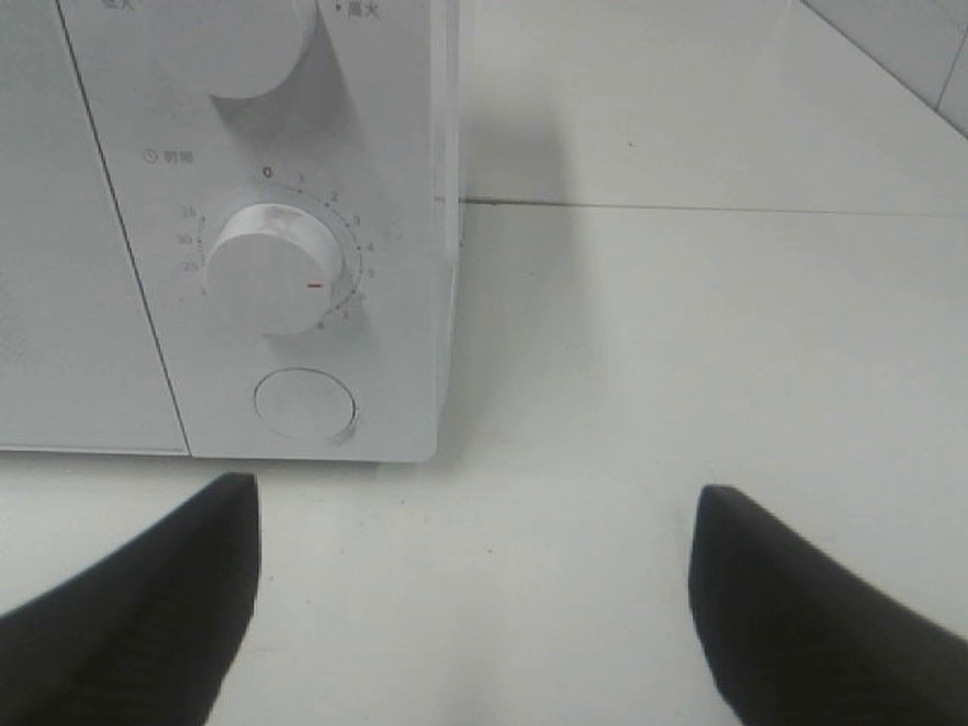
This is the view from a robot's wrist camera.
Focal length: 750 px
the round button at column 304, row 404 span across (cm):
3.5
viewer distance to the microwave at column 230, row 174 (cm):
21.8
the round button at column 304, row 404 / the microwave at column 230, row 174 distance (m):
0.090
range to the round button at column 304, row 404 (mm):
272
